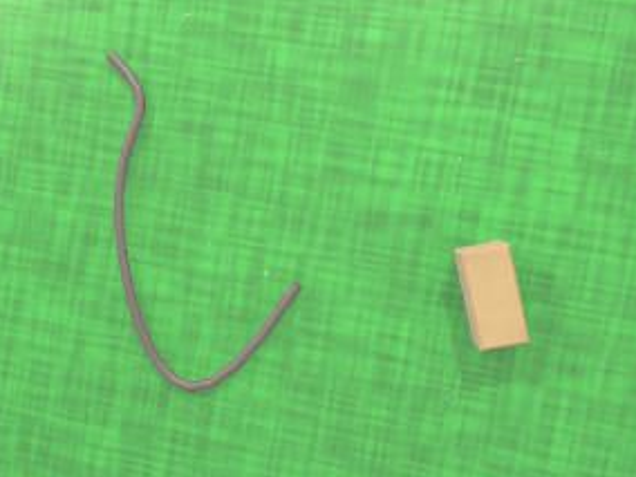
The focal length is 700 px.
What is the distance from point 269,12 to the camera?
349mm

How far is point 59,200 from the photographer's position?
36.1 cm

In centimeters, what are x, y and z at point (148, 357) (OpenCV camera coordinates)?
(-8.9, 6.3, 36.3)

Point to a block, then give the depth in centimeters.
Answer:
(491, 296), 32.9 centimeters

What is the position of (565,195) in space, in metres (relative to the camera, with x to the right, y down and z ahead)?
(0.115, -0.020, 0.348)

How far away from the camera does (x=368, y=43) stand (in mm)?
348

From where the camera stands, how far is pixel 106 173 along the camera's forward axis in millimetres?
358

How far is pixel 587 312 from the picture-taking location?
35.1 centimetres

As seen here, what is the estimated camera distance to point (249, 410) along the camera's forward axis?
36.2cm

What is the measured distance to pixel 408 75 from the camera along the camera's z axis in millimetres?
348

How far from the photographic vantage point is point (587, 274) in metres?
0.350
